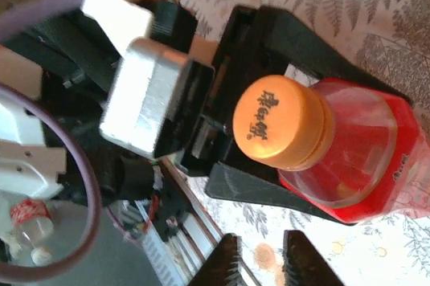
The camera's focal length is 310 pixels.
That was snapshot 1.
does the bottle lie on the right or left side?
right
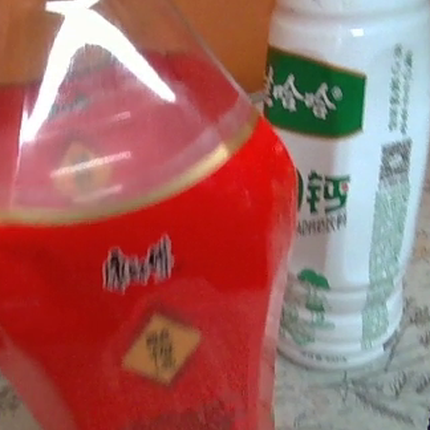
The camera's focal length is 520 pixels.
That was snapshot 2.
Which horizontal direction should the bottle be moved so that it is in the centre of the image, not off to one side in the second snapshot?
right
